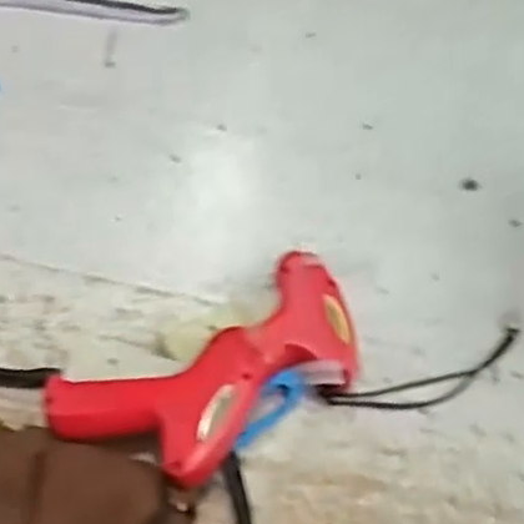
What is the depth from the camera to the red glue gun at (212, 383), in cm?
49.5
